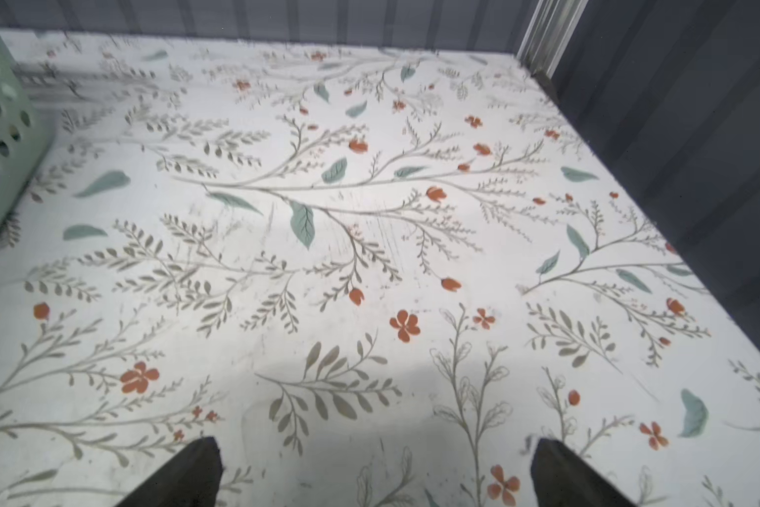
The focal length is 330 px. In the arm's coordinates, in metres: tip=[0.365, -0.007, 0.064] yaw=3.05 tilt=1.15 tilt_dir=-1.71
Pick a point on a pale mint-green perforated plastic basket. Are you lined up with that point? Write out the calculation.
Pale mint-green perforated plastic basket: pixel (7, 141)
Going straight down, the gripper lands at: (366, 492)
Gap right in the image: about -0.227 m
Gap up in the image: about 0.159 m
Image right, in the arm's axes = (cos(yaw), sin(yaw)) = (cos(3.05), sin(3.05)) = (-0.996, 0.091)
Image up, in the arm's axes = (-sin(yaw), cos(yaw)) = (-0.091, -0.996)
Move = gap right * image right + gap up * image up = -0.227 * (-0.996, 0.091) + 0.159 * (-0.091, -0.996) = (0.212, -0.179) m
New position = tip + move = (0.365, -0.007) + (0.212, -0.179) = (0.577, -0.186) m
Length of the move = sqrt(0.212^2 + (-0.179)^2) = 0.277 m
Lined up (within 0.02 m)? 0.277 >= 0.02, so no
